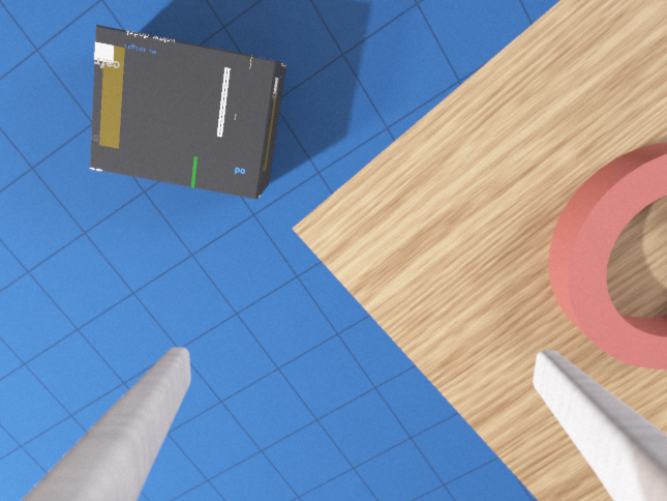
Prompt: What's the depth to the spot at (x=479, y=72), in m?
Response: 0.246

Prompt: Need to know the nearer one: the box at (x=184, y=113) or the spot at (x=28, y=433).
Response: box at (x=184, y=113)

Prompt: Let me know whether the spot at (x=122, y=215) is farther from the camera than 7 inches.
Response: Yes

